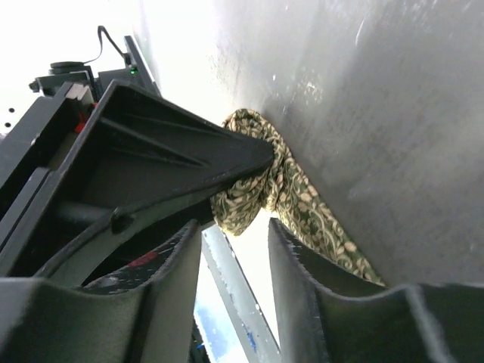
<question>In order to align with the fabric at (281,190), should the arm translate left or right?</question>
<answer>Right for the fabric.</answer>
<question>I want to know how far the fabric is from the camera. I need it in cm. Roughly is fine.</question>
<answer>It's roughly 15 centimetres from the lens.</answer>
